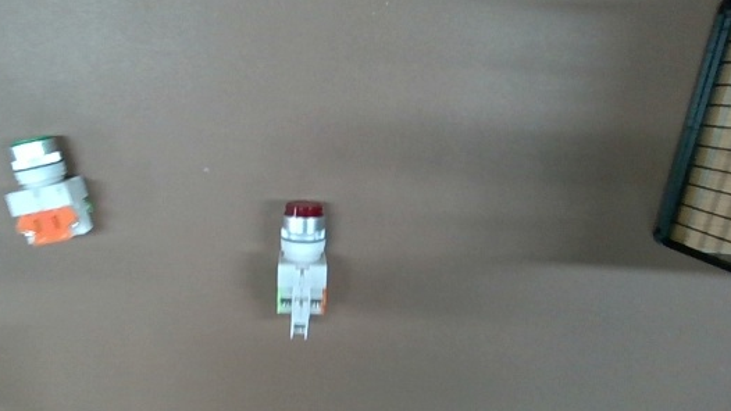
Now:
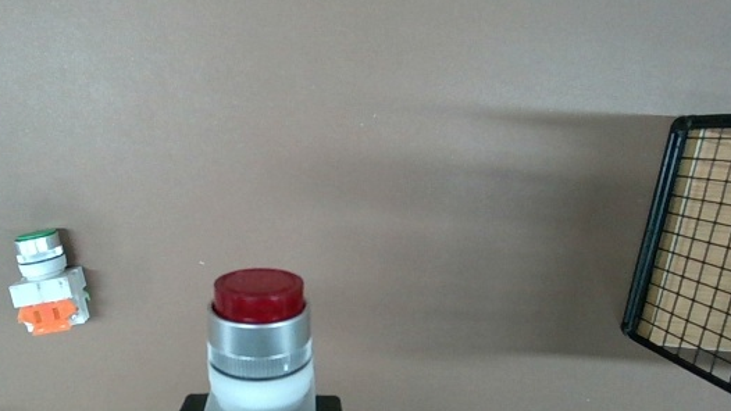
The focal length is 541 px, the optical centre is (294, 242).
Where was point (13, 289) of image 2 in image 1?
[9, 197]
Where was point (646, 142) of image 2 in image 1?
[689, 25]
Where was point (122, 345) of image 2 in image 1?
[128, 258]
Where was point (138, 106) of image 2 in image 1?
out of view
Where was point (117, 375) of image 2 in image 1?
[124, 290]
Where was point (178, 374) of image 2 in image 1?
[186, 288]
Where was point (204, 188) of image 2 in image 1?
[207, 87]
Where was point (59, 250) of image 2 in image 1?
[56, 156]
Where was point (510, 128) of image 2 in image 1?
[536, 13]
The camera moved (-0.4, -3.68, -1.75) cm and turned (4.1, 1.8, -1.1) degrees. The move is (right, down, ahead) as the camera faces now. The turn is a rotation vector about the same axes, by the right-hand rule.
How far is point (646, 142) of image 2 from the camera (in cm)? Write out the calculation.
Match in image 1: (689, 25)
Lens distortion: small
Without the rotation = (689, 25) rotated by (-4.1, -1.8, 1.1) degrees = (658, 80)
Parallax in y = 80 - 142 = -62 px
Pixels from centre = 80 - 242 = -162 px
Depth = (focal length · move down - pixels from centre · move ahead) / parallax = (541 · (-3.68) - (-162) · (-1.75)) / (-62) = (-1990.88 - 283.5) / (-62) = -2274.38 / (-62) = 36.7 cm
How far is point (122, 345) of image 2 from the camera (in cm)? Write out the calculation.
Match in image 1: (128, 258)
Lens distortion: small
Without the rotation = (128, 258) rotated by (-4.1, -1.8, 1.1) degrees = (108, 294)
Parallax in y = 294 - 345 = -51 px
Pixels from centre = 294 - 242 = 52 px
Depth = (focal length · move down - pixels from centre · move ahead) / parallax = (541 · (-3.68) - 52 · (-1.75)) / (-51) = (-1990.88 - (-91)) / (-51) = -1899.88 / (-51) = 37.3 cm
